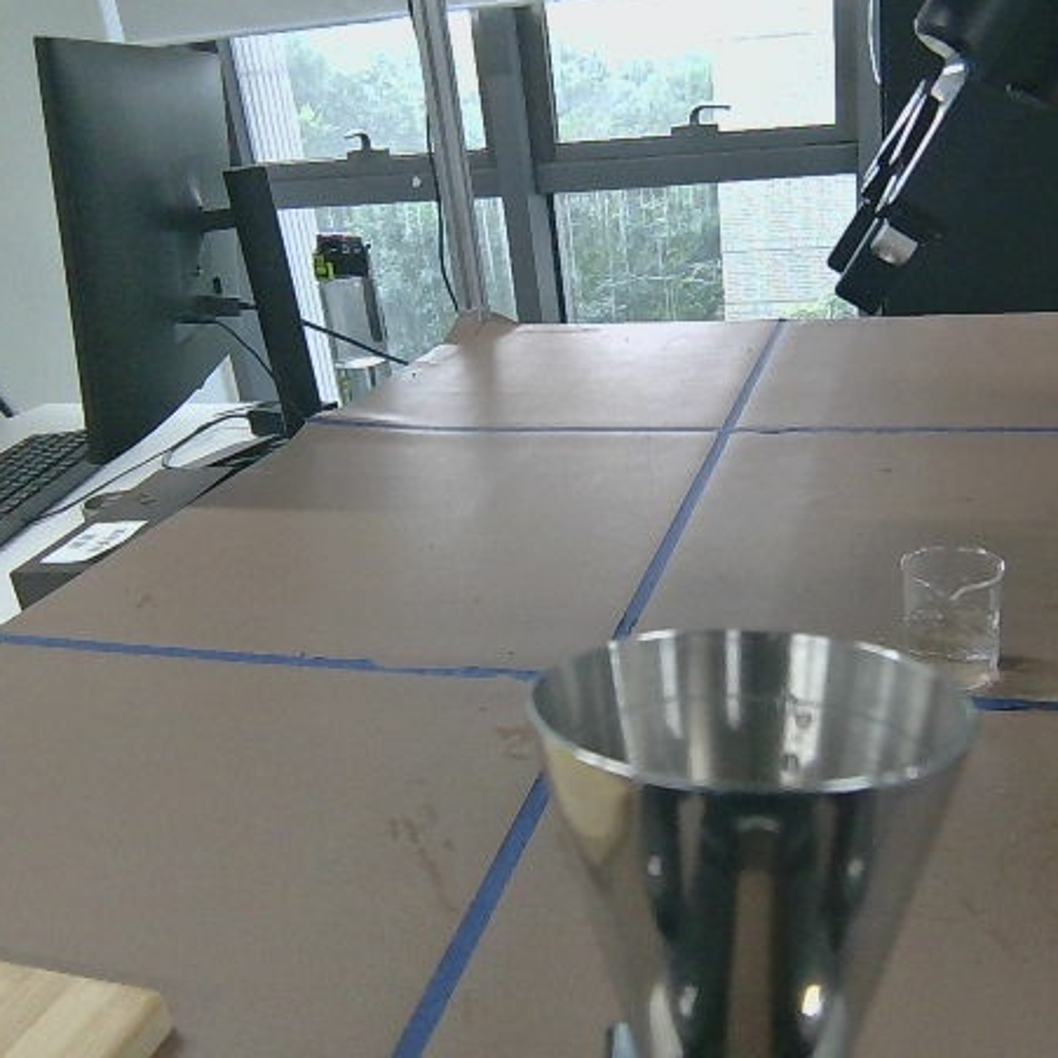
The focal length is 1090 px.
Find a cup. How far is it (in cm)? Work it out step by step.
Position in the image: (953, 613)
Endpoints: (902, 615), (1000, 619)
Apparent size = sqrt((1000 - 902)^2 + (619 - 615)^2) = 98 px
True size ≈ 4.9 cm
Distance = focal length * true size / apparent size = 1090 * 4.9 / 98 = 54.5 cm
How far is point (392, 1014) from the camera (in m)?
0.380
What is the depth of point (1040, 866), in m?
0.424
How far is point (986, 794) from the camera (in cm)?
46.7
